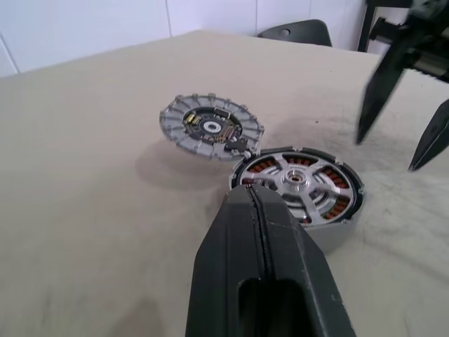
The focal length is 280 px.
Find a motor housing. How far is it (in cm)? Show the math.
Pixel: (337, 234)
Edge pixels: (256, 154), (357, 222)
Size in the image = √((357 − 256)² + (222 − 154)²) = 122 px
Actual size ≈ 8.1 cm
Depth = focal length × actual size ÷ size in the image = 280 × 8.1 ÷ 122 = 18.6 cm
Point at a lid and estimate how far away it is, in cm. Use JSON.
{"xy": [210, 126], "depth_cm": 21.8}
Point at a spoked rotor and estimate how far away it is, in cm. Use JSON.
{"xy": [296, 179], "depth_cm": 18.8}
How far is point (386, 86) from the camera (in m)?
0.18
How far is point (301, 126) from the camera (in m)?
0.31
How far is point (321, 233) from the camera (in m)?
0.16
